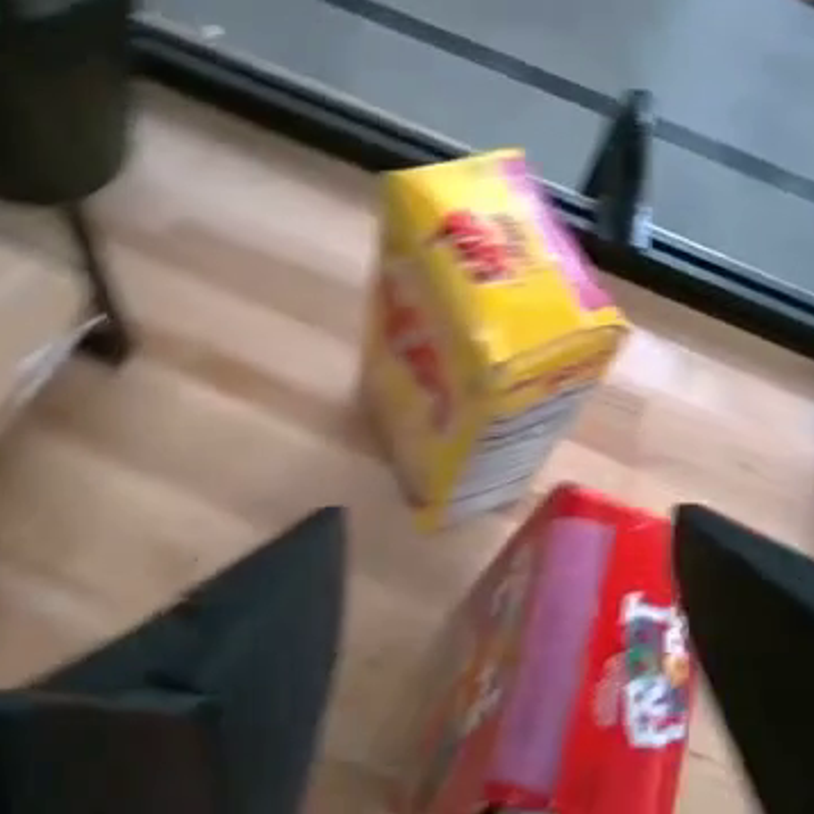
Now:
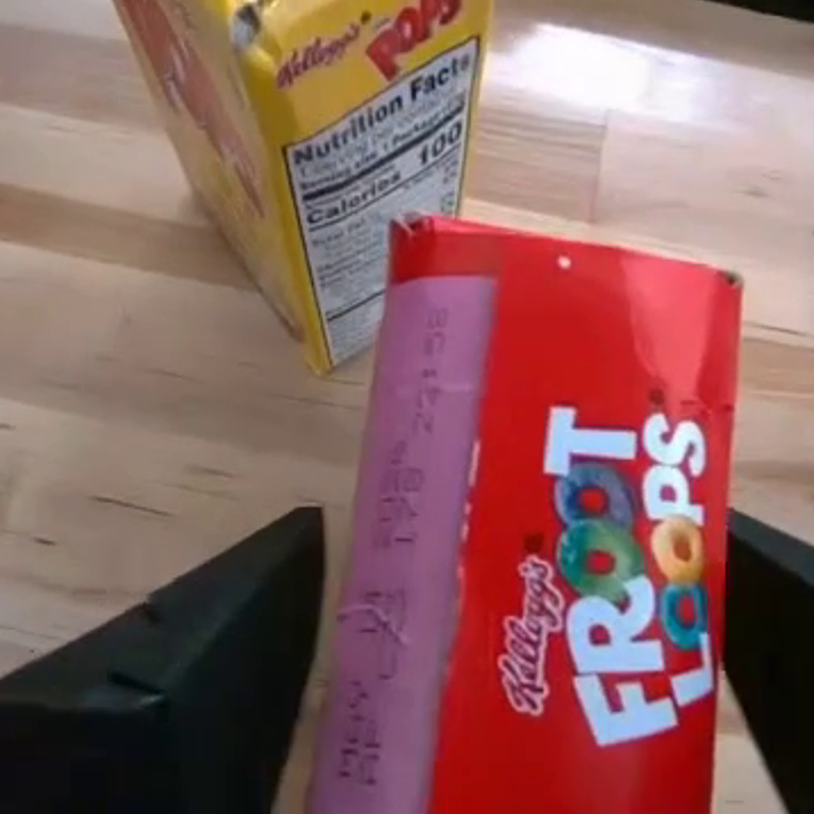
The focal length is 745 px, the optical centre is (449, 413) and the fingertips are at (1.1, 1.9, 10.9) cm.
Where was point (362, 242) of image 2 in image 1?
[497, 464]
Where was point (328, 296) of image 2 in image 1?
[459, 490]
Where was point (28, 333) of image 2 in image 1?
[229, 459]
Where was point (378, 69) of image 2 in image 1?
[549, 388]
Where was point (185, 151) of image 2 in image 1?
[376, 368]
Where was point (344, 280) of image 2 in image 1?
[472, 482]
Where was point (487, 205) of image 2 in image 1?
[565, 443]
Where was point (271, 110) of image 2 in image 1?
[493, 402]
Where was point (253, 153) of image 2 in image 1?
[464, 411]
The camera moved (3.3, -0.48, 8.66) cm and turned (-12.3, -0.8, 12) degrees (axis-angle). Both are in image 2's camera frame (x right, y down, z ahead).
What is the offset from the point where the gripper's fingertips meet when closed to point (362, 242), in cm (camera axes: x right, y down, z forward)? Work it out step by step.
In image 1: (497, 464)
Lens distortion: small
Corrected for the turn = (497, 464) rotated by (12.3, 0.8, -12) degrees = (501, 292)
Shift in x = 501 − 362 = 139 px
Pixels from centre = 501 − 449 = 52 px
Depth = (focal length × move right − pixels from centre × move ahead) / shift = (745 × 3.3 − 52 × 8.66) / 139 = (2458.5 − 450.32) / 139 = 2008.18 / 139 = 14.4 cm
Right of the camera = (x − centre x) × depth / focal length = (362 − 449) × 14.4 / 745 = -1.7 cm
Down from the camera = (y − centre y) × depth / focal length = (242 − 413) × 14.4 / 745 = -3.3 cm
From the fingertips = (right, down, depth) − fingertips = (-1.7, -3.3, 14.4) − (1.1, 1.9, 10.9) = (-2.8, -5.2, 3.5) cm
Between the fingers? no
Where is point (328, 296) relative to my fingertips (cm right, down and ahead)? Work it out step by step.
In image 1: (459, 490)
Lens distortion: small
Corrected for the turn = (459, 490) rotated by (12.3, 0.8, -12) degrees = (468, 326)
Shift in x = 468 − 328 = 140 px
Pixels from centre = 468 − 449 = 19 px
Depth = (focal length × move right − pixels from centre × move ahead) / shift = (745 × 3.3 − 19 × 8.66) / 140 = (2458.5 − 164.54) / 140 = 2293.96 / 140 = 16.4 cm
Right of the camera = (x − centre x) × depth / focal length = (328 − 449) × 16.4 / 745 = -2.7 cm
Down from the camera = (y − centre y) × depth / focal length = (296 − 413) × 16.4 / 745 = -2.6 cm
From the fingertips = (right, down, depth) − fingertips = (-2.7, -2.6, 16.4) − (1.1, 1.9, 10.9) = (-3.8, -4.5, 5.5) cm
Between the fingers? no
